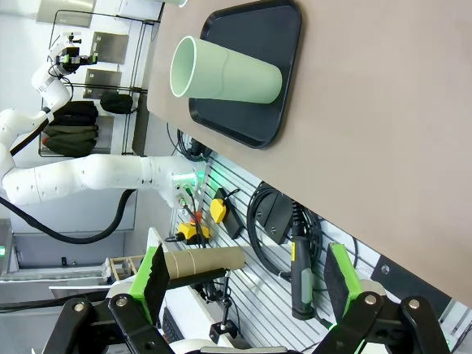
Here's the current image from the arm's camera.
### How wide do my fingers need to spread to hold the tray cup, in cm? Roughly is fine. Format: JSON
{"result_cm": 8}

